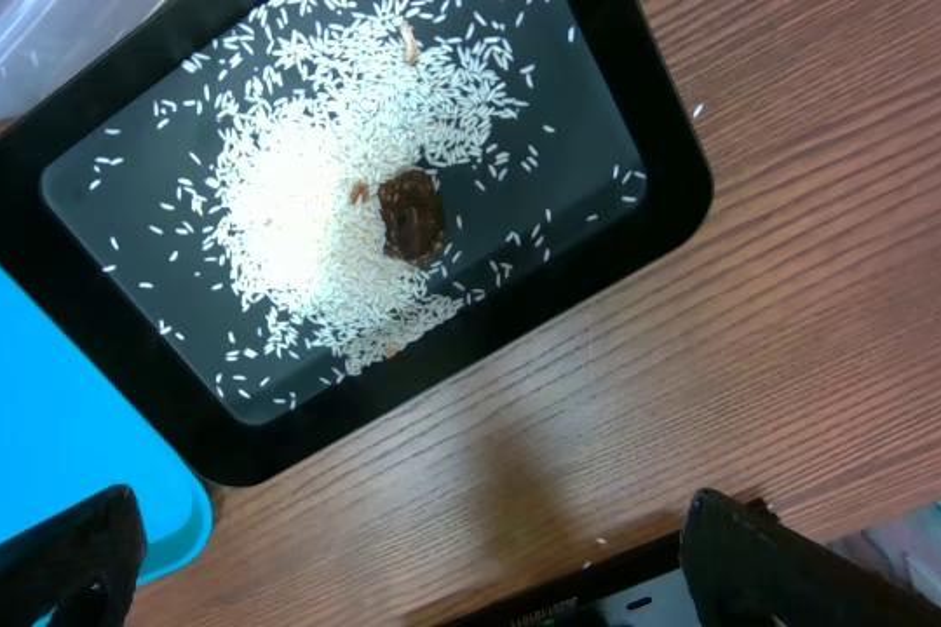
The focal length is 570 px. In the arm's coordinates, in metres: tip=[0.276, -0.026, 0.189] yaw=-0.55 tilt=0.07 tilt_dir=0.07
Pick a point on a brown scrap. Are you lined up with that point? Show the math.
Brown scrap: pixel (413, 213)
Spot straight below the gripper: (389, 240)
Gap right in the picture ≈ 0.011 m
Gap up in the picture ≈ 0.013 m
Picture right, in the arm's axes = (cos(yaw), sin(yaw)) = (cos(-0.55), sin(-0.55)) = (0.853, -0.523)
Picture up, in the arm's axes = (-sin(yaw), cos(yaw)) = (0.523, 0.853)
Move = gap right × picture right + gap up × picture up = 0.011 × (0.853, -0.523) + 0.013 × (0.523, 0.853) = (0.016, 0.005) m
Target = tip + move = (0.276, -0.026) + (0.016, 0.005) = (0.292, -0.021) m
Distance to move = √(0.016² + 0.005²) = 0.017 m
Lined up (within 0.02 m)? 0.017 < 0.02, so yes
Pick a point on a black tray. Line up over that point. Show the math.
Black tray: pixel (65, 175)
Spot straight below the gripper: (389, 240)
Gap right in the picture ≈ -0.150 m
Gap up in the picture ≈ 0.028 m
Picture right, in the arm's axes = (cos(yaw), sin(yaw)) = (cos(-0.55), sin(-0.55)) = (0.853, -0.523)
Picture up, in the arm's axes = (-sin(yaw), cos(yaw)) = (0.523, 0.853)
Move = gap right × picture right + gap up × picture up = -0.150 × (0.853, -0.523) + 0.028 × (0.523, 0.853) = (-0.113, 0.102) m
Target = tip + move = (0.276, -0.026) + (-0.113, 0.102) = (0.163, 0.076) m
Distance to move = √((-0.113)² + 0.102²) = 0.152 m
Lined up already (within 0.02 m)? 0.152 ≥ 0.02, so no
